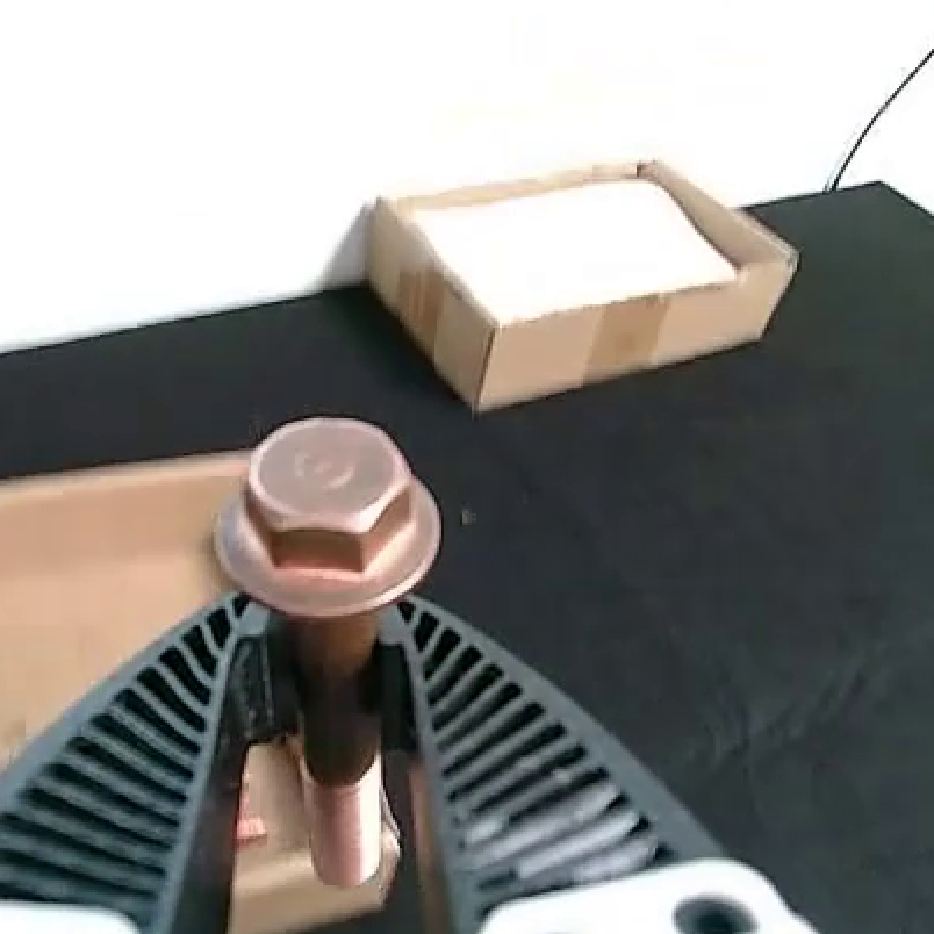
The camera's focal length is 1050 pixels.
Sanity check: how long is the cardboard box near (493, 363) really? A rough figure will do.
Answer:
19 centimetres
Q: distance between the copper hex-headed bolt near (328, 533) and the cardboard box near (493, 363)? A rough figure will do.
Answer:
34 centimetres
